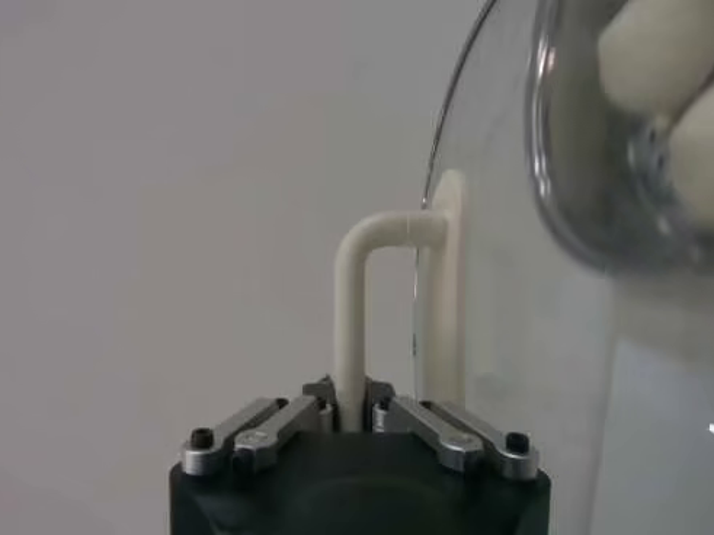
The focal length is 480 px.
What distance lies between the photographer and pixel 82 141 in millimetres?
499

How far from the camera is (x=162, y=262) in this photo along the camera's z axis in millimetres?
516

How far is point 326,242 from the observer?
0.533 metres

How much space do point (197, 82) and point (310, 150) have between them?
142mm

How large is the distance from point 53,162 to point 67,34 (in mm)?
137

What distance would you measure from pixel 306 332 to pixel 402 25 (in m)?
0.353

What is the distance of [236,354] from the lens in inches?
20.92

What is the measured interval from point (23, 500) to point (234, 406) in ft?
0.872

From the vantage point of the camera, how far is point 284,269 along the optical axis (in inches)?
20.89

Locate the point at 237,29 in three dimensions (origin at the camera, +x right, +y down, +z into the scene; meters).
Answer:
(-0.129, -0.256, 0.507)

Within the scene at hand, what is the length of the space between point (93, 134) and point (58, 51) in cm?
9.4

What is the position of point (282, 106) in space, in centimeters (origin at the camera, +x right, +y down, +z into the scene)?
(-8.1, -17.5, 51.8)

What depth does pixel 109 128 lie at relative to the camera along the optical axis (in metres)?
0.500

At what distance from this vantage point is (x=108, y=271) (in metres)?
0.510

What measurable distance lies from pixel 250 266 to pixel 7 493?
15.02 inches

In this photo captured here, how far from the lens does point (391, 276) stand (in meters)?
0.545

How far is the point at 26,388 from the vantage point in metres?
0.510

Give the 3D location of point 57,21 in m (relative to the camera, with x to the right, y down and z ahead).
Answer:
(-0.320, -0.263, 0.488)
